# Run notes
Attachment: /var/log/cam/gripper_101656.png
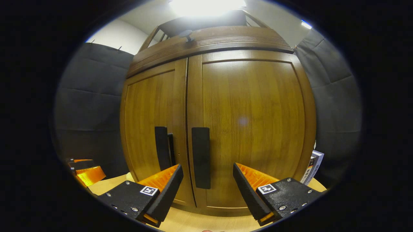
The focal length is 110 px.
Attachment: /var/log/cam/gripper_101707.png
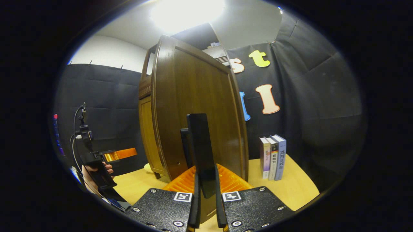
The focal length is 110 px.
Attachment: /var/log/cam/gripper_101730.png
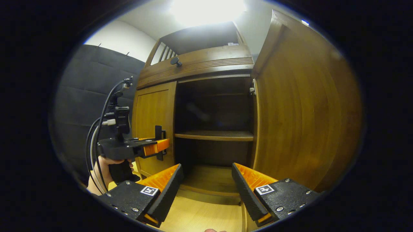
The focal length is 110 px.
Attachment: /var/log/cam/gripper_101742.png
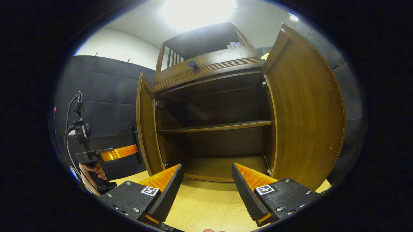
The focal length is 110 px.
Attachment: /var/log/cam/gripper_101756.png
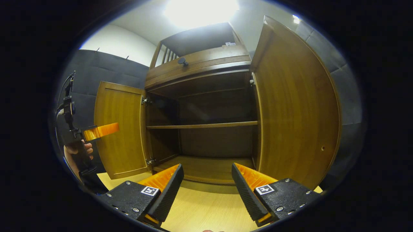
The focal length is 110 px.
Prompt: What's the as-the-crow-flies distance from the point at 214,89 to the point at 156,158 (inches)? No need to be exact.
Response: 23 inches.

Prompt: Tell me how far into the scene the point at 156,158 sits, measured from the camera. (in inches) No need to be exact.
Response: 21 inches.

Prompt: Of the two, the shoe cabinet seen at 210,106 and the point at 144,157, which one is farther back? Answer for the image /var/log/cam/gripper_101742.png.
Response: The shoe cabinet seen at 210,106.

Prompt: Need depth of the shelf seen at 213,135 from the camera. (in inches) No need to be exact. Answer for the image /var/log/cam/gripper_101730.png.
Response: 12 inches.

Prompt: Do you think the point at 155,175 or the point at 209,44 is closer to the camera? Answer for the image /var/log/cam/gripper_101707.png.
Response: The point at 155,175.

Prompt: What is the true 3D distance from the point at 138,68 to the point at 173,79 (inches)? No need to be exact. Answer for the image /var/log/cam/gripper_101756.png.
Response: 48 inches.

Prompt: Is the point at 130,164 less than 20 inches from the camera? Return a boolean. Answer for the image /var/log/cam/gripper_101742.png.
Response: False

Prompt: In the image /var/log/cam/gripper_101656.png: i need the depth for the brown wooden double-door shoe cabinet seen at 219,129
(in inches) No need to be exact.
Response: 7 inches.

